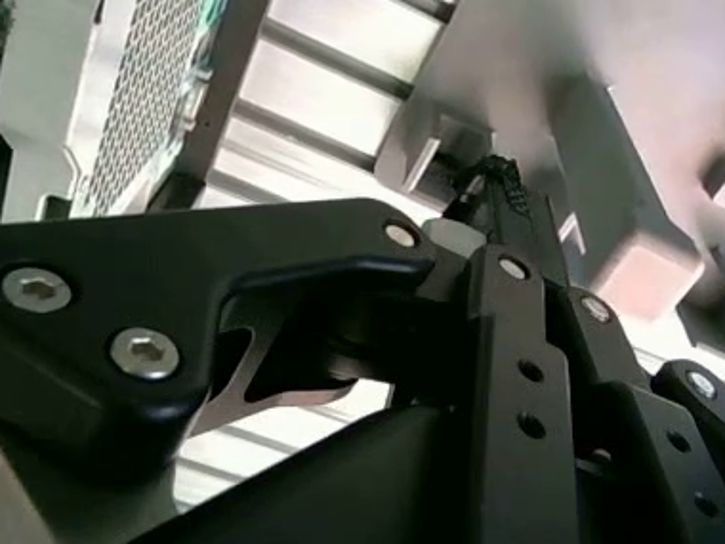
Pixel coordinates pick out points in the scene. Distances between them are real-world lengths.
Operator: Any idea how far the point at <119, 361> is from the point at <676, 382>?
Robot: about 3.3 in
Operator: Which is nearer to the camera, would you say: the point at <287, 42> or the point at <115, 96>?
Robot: the point at <115, 96>
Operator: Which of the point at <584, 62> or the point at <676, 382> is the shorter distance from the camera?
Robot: the point at <676, 382>
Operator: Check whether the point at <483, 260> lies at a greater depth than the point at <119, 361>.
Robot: yes
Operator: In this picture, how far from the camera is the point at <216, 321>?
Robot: about 3.4 in
